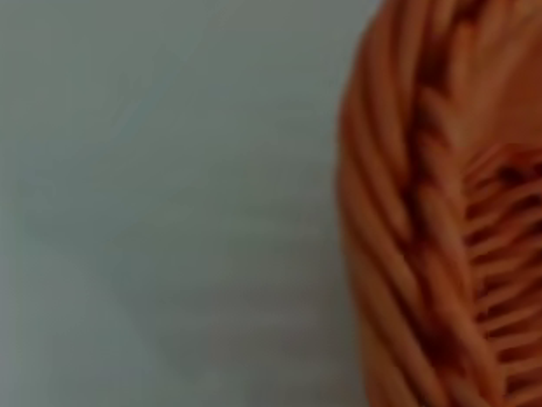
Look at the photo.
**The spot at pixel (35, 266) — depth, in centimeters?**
22.6 cm

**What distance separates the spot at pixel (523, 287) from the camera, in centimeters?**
23.1 cm

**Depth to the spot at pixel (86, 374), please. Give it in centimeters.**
22.6 cm

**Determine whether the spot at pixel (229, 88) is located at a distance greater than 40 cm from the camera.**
no

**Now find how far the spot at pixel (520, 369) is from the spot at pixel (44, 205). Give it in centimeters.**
10.7 cm

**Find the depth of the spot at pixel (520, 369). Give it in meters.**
0.228 m

